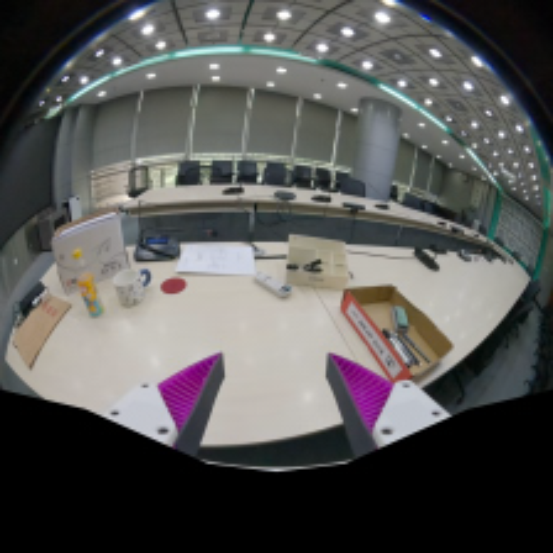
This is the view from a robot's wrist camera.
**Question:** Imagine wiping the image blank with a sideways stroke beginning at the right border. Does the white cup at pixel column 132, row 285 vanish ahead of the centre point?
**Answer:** No.

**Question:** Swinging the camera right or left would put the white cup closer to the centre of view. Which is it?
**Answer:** Left.

